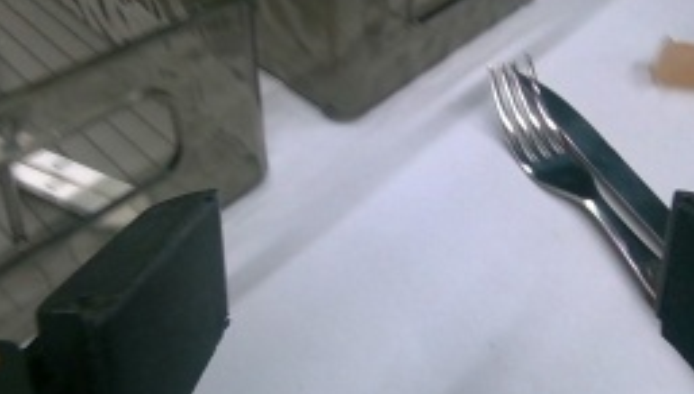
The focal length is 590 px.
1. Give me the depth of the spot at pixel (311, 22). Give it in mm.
213 mm.
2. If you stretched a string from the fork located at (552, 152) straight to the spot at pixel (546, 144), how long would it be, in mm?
5 mm.
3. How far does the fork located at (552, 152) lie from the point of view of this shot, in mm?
226 mm.
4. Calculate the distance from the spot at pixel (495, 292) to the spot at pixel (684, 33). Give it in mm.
200 mm.
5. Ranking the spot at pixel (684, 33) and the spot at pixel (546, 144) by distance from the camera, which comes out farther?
The spot at pixel (684, 33).
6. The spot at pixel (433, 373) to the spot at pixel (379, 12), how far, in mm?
125 mm.
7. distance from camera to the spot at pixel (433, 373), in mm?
172 mm.
